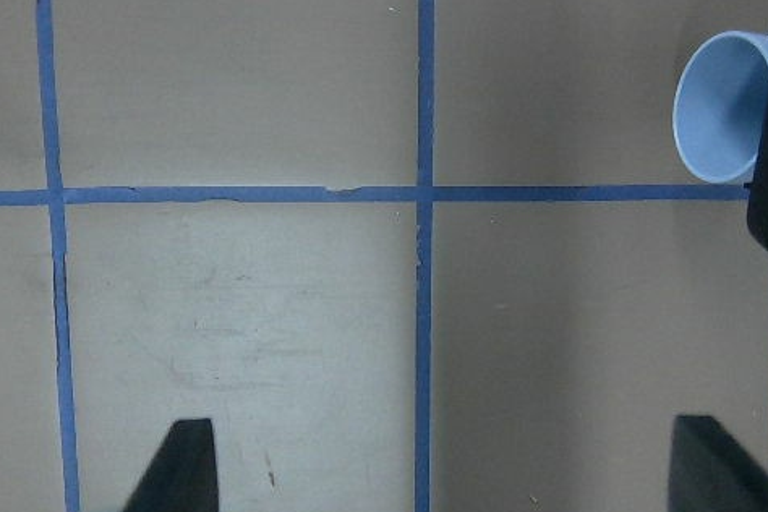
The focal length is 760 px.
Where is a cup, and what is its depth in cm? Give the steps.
Location: (721, 98)
Opposite edges: (706, 180), (733, 31)
Size in pixels = √((733 - 706)² + (180 - 31)²) = 151 px
True size ≈ 7.9 cm
Distance = focal length × true size / size in pixels = 760 × 7.9 / 151 = 39.8 cm
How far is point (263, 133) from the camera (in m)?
0.48
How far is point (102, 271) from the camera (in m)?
0.50
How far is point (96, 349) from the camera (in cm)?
50.5
